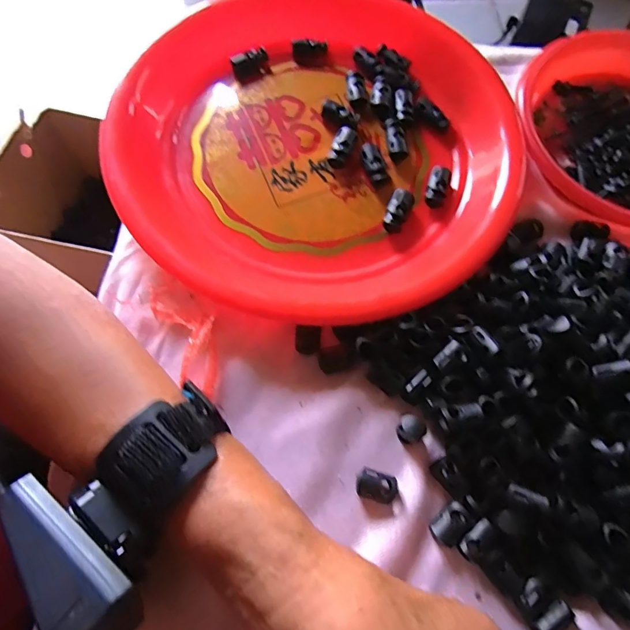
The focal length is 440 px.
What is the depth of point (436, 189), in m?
0.285
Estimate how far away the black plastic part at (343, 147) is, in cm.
29.4
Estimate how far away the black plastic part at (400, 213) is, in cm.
28.1
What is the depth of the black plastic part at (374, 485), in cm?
22.6
